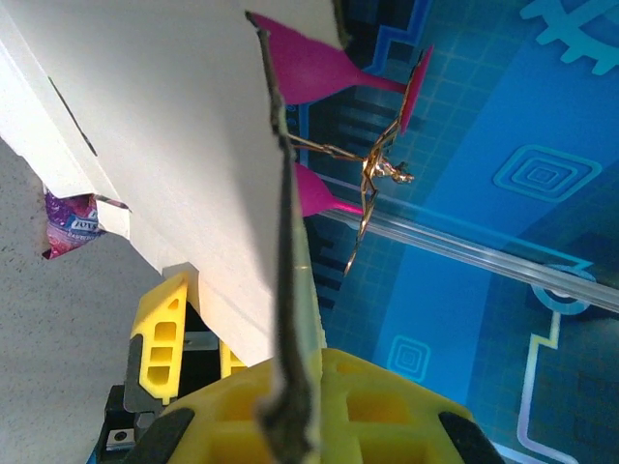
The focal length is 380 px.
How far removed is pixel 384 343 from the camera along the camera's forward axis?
0.76 metres

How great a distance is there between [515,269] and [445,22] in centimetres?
57.0

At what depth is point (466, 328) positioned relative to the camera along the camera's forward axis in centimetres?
76.9

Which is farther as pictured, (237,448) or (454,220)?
(454,220)

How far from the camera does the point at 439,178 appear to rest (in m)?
0.66

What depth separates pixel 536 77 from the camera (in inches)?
17.14

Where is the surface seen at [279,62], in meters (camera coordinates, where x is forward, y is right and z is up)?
(0.308, -0.025, 0.139)

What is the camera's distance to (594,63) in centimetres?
40.1

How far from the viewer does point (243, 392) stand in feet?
0.23

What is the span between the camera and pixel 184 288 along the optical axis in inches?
7.72

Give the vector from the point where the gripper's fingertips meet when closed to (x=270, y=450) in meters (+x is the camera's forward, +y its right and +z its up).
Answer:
(-0.035, -0.007, 0.000)

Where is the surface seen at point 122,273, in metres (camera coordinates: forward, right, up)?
(0.537, -0.268, -0.060)

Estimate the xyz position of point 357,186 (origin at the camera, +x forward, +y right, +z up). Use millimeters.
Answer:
(782, 99, 94)

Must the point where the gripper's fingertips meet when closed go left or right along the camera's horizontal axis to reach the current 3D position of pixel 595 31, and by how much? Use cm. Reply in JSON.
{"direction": "right", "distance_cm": 28.5}

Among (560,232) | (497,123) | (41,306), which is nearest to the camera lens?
(41,306)

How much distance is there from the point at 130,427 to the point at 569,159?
1.983 ft

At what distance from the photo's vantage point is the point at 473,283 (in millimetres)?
803

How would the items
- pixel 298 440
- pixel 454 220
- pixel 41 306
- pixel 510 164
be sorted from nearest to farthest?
1. pixel 298 440
2. pixel 41 306
3. pixel 510 164
4. pixel 454 220

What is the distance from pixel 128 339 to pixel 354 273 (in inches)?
17.73

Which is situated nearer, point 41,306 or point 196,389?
point 196,389

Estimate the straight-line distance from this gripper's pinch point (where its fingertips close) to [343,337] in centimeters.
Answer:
69.5

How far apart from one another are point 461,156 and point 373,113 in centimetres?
15.5

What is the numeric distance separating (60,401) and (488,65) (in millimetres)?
691

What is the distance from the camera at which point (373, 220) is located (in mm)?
826

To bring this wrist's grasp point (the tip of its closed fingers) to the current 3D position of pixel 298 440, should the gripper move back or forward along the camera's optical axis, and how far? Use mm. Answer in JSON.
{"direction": "back", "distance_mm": 37}

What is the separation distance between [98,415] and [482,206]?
0.75 meters
